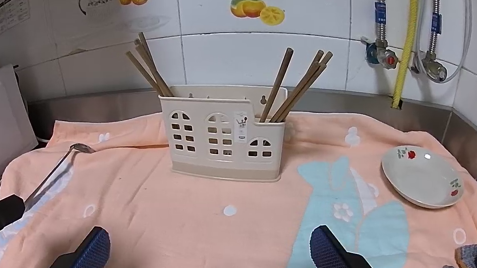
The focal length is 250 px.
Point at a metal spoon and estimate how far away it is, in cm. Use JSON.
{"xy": [79, 147], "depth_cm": 48.3}
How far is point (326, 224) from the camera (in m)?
0.315
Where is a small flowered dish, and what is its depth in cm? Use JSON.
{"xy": [421, 176], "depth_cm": 34.6}
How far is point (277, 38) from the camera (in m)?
0.414
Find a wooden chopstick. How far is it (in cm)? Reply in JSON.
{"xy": [302, 90], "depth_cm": 28.5}
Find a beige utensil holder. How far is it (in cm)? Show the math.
Location: (216, 138)
Edges: (166, 132), (283, 134)
Apparent size = sqrt((283 - 166)^2 + (134 - 132)^2) = 117 px
True size: about 18.5 cm
Distance from the camera = focal length * true size / apparent size = 250 * 18.5 / 117 = 39.5 cm
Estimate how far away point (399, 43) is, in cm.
35.0
